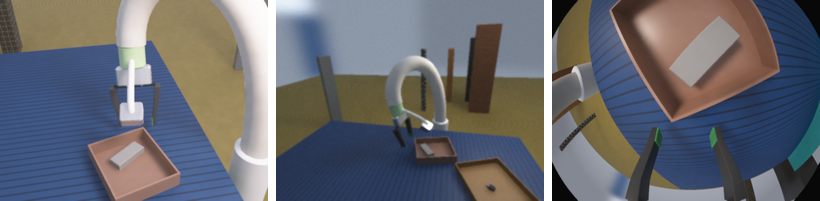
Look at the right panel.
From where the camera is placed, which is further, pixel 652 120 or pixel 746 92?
pixel 652 120

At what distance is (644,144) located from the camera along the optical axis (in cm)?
16.9

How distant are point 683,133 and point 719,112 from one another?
6.7 centimetres

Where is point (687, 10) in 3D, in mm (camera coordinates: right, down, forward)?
(1, -101, 68)

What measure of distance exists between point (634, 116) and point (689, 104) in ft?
0.330

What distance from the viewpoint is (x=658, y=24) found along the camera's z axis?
76 millimetres

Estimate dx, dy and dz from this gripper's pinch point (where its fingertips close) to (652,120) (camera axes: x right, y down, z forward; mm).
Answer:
(-53, -13, 18)

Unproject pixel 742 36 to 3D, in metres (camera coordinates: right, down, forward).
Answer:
(0.067, -0.075, 0.075)

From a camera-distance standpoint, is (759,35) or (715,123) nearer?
(759,35)

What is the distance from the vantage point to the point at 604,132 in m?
1.220

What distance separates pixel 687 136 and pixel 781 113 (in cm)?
20.6

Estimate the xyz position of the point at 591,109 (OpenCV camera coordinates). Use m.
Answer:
(-1.673, 0.160, 1.006)

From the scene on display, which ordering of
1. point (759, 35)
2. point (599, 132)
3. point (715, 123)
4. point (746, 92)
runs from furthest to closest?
point (599, 132) > point (715, 123) > point (746, 92) > point (759, 35)

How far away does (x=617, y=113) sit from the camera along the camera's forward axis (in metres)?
0.140

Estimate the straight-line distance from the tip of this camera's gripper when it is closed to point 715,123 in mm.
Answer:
48

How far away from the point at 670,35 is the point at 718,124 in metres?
0.137

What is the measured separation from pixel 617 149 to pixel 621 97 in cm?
222.9

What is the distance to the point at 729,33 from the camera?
64 mm

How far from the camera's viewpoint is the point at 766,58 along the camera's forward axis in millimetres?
70

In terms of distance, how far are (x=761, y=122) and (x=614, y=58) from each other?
0.268 meters

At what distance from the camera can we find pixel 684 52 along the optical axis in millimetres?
76

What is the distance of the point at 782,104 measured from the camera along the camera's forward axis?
0.108 m

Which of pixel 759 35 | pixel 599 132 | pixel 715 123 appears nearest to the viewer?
pixel 759 35

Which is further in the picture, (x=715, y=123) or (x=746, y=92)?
(x=715, y=123)

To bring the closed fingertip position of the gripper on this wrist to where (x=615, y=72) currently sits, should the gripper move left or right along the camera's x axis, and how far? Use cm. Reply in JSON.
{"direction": "left", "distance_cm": 10.8}

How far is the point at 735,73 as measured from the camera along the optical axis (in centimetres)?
9.6

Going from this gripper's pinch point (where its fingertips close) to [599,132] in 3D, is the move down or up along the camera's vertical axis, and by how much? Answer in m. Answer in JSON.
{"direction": "down", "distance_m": 0.655}
